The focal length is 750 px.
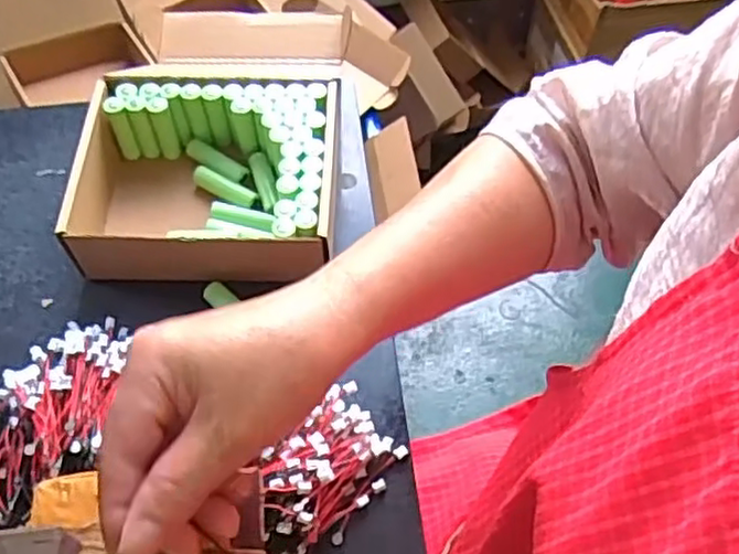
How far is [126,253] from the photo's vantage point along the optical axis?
45.7cm

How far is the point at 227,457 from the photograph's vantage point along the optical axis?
265mm

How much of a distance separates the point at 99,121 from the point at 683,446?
42.9 centimetres

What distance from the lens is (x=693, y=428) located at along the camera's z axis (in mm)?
236

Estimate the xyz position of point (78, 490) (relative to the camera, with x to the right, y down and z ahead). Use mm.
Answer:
(-124, 91, 319)

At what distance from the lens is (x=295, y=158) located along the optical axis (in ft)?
1.572

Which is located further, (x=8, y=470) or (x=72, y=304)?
(x=72, y=304)

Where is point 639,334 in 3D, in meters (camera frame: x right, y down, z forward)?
(0.108, 0.023, 0.299)

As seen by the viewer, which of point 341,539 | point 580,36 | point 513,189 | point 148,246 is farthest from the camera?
point 580,36

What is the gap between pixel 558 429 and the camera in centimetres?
37.1

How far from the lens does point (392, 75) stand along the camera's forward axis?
1060 millimetres

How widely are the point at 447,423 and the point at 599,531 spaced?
1.028 m

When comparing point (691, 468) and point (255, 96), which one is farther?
point (255, 96)

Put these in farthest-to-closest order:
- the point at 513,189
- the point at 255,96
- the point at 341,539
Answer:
the point at 255,96
the point at 341,539
the point at 513,189

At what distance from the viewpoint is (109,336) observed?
0.459 m

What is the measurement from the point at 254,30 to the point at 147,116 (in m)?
0.192

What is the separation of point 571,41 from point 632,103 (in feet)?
3.652

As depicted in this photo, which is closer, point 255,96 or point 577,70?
point 577,70

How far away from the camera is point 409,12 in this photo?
5.053ft

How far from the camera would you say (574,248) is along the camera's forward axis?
391 mm

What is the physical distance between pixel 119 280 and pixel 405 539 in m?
0.247

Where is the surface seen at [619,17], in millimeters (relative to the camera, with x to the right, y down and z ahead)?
(415, -431, 1240)

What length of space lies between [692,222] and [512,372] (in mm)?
1004
